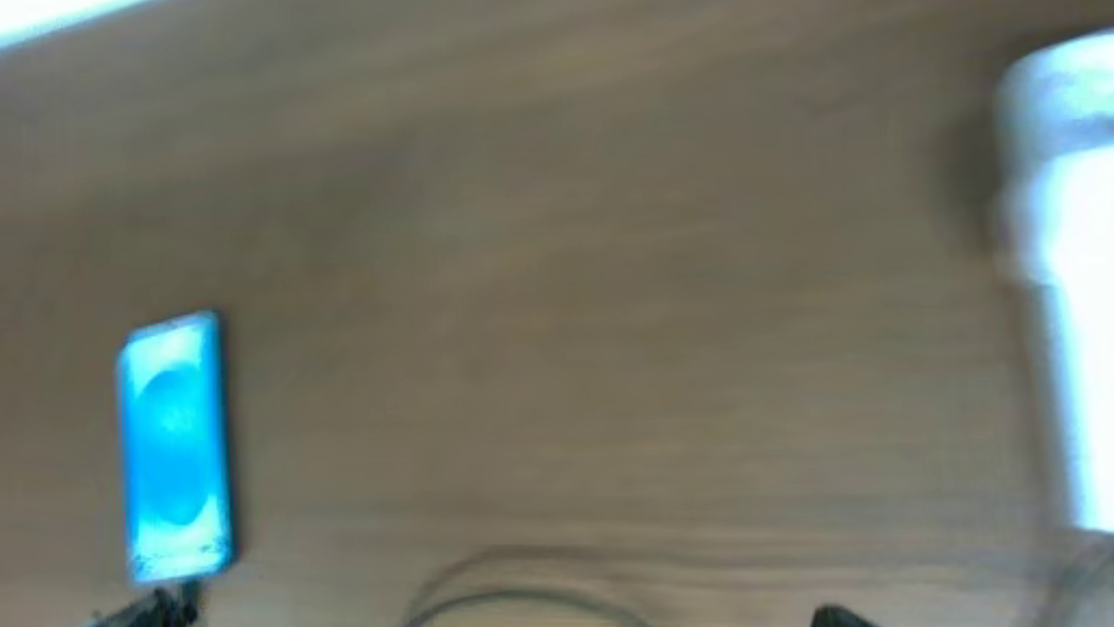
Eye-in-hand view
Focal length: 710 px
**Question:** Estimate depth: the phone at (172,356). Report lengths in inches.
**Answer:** about 17.7 inches

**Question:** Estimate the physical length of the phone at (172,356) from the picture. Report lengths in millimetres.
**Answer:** about 162 millimetres

